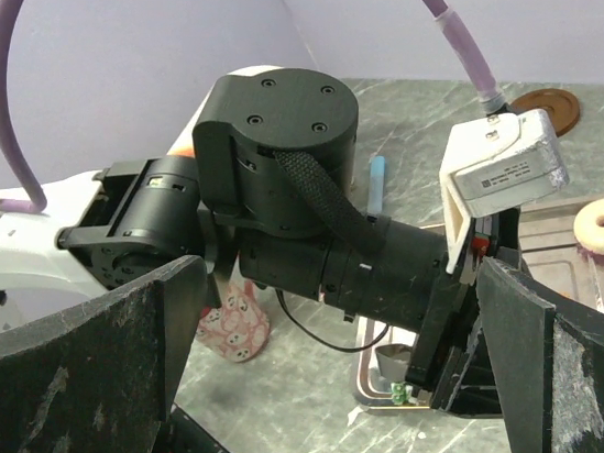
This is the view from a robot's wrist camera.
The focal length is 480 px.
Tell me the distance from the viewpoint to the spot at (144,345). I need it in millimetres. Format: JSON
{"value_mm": 114}
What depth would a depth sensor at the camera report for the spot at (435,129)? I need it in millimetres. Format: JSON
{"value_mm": 795}
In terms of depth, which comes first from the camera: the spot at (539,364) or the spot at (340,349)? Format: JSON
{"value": "spot at (539,364)"}
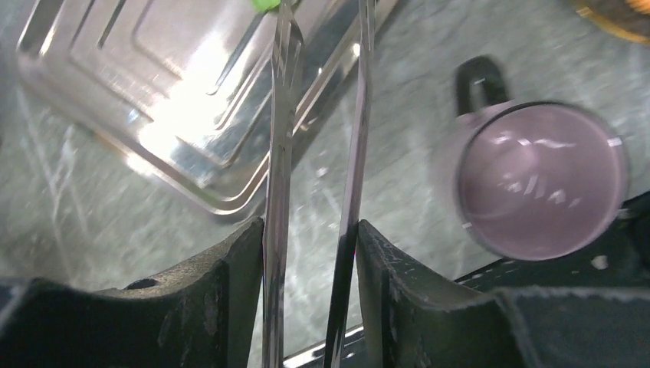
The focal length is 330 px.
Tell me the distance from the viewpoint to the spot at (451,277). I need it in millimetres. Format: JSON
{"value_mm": 278}
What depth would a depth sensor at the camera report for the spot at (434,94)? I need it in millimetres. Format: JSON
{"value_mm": 260}
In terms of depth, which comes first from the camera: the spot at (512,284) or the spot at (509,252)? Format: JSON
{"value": "spot at (509,252)"}
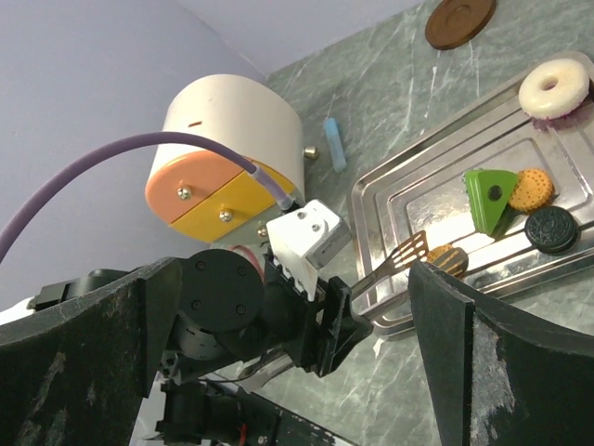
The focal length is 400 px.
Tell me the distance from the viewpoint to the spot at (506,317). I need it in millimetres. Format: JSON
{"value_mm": 88}
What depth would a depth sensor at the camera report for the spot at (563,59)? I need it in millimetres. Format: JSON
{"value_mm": 429}
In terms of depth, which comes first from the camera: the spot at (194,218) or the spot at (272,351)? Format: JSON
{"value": "spot at (272,351)"}
